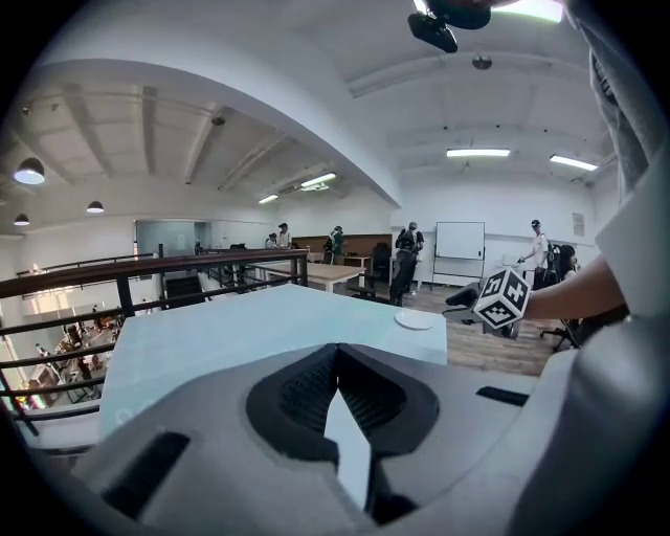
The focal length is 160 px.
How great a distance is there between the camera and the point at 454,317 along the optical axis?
0.997 feet

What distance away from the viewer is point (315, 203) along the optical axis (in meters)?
5.624

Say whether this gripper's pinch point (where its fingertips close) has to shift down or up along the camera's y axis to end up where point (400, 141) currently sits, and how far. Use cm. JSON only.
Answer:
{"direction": "up", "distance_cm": 276.4}

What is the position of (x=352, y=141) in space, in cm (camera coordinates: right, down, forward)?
(24.6, -165.9, 179.8)

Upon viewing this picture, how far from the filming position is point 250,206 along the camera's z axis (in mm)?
5711

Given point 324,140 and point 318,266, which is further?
point 318,266

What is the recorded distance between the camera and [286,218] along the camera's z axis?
637.7cm

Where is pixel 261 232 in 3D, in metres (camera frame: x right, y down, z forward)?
(-2.903, -1.276, 5.898)

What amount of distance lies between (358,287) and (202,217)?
634.0 cm

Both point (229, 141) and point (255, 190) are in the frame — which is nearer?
point (229, 141)

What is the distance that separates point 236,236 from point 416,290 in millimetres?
6414

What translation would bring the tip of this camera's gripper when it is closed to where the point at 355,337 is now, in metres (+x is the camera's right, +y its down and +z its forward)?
(0.060, 0.178, 0.361)

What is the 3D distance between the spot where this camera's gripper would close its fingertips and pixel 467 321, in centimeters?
32.9

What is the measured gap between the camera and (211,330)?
1.466 feet

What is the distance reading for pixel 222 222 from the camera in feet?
17.309

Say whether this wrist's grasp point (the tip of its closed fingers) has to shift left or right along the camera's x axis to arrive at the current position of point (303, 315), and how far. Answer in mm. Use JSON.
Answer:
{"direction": "left", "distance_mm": 136}

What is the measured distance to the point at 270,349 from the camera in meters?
0.396

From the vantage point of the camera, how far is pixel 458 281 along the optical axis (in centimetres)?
337.4

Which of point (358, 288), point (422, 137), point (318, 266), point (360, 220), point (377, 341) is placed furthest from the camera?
point (360, 220)

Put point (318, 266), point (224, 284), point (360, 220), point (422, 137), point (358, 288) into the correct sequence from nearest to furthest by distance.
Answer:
point (358, 288), point (318, 266), point (422, 137), point (224, 284), point (360, 220)

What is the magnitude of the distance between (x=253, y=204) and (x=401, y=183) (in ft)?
17.799

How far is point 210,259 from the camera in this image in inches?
30.97

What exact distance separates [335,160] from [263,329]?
2.024m

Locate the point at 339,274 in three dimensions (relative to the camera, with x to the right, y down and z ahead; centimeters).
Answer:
(6.0, 10.5, 163.8)

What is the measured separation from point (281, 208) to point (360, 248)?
4008 millimetres

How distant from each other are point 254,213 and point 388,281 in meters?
5.538

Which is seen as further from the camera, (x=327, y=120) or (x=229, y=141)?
(x=229, y=141)
